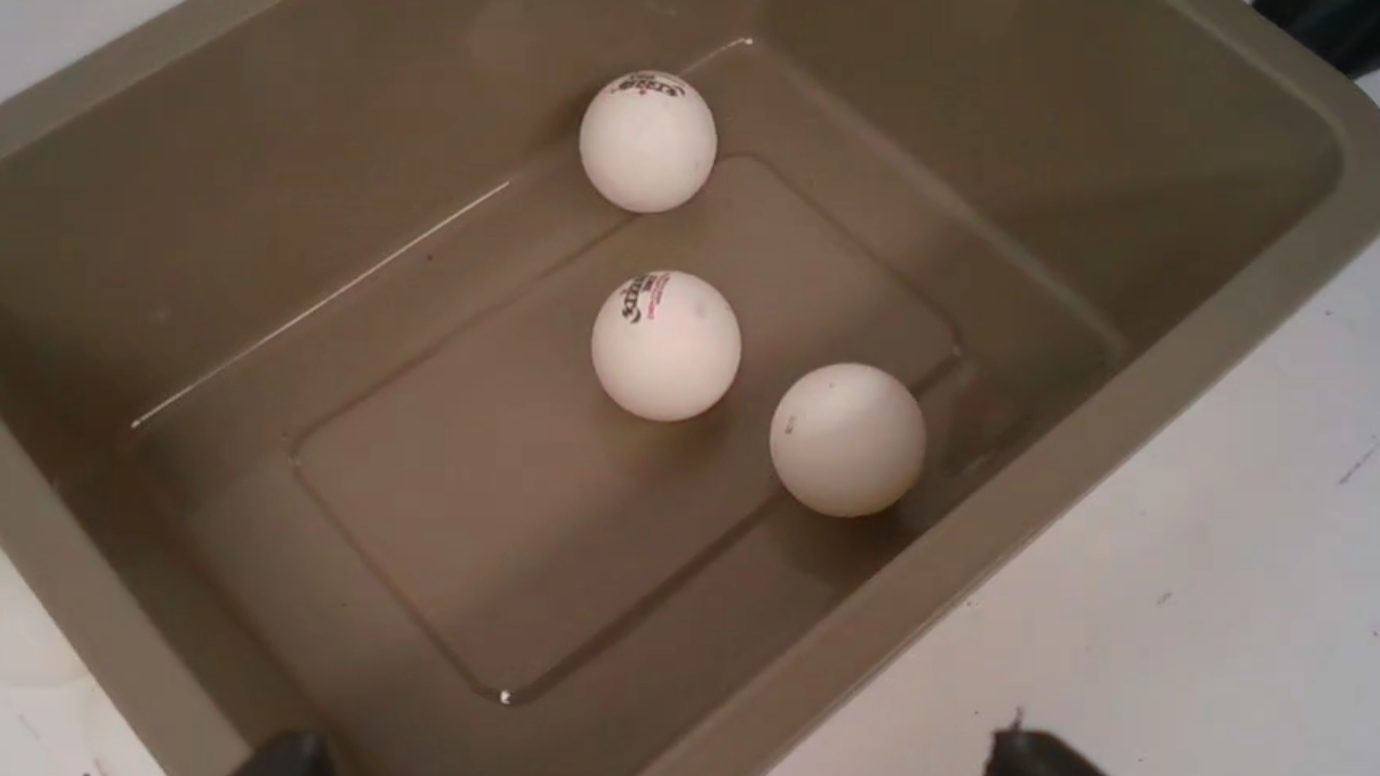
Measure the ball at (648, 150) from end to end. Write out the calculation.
True size ≈ 3.9 cm
Edge pixels: (648, 71), (648, 212)
Size in pixels = 212 − 71 = 141 px
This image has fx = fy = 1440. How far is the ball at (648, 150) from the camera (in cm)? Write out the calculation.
Depth = focal length × true size ÷ size in pixels = 1440 × 3.9 ÷ 141 = 39.8 cm
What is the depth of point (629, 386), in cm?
37.0
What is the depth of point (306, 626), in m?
0.366
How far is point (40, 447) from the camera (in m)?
0.304
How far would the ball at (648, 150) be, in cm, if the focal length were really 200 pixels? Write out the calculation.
Depth = focal length × true size ÷ size in pixels = 200 × 3.9 ÷ 141 = 5.5 cm
